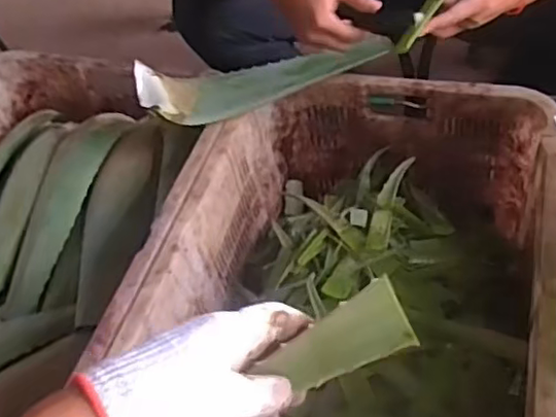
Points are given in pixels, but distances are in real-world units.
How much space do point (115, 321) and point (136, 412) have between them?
0.459 meters

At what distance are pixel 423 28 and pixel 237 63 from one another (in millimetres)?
391

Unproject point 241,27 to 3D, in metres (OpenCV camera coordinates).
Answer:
(-0.055, -0.290, 1.056)

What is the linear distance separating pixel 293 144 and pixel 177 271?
386 millimetres

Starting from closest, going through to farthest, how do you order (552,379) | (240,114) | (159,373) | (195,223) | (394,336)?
(159,373) → (394,336) → (552,379) → (195,223) → (240,114)

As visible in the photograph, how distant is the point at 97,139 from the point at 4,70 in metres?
0.266

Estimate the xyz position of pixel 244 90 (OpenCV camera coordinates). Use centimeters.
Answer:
(-4.7, -17.6, 98.0)

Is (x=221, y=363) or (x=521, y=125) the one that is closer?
(x=221, y=363)

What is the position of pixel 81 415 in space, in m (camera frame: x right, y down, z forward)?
(-0.096, 0.103, 0.332)

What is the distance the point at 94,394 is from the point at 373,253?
56.0 centimetres

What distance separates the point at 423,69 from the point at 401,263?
24.20 inches

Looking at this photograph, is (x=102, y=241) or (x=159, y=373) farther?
(x=102, y=241)

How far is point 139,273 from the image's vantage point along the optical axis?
812 millimetres

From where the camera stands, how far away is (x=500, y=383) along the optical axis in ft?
2.446

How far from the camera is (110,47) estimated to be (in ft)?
5.746

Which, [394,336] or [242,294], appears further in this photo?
[242,294]

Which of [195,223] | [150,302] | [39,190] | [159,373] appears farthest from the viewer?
[39,190]

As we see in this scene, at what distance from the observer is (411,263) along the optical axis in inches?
34.45

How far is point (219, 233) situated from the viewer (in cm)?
92.9

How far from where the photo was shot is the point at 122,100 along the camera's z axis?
3.918ft

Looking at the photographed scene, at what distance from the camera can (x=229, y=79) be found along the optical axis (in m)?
0.998

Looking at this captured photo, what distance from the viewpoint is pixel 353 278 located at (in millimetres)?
845

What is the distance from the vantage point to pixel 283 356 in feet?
1.324
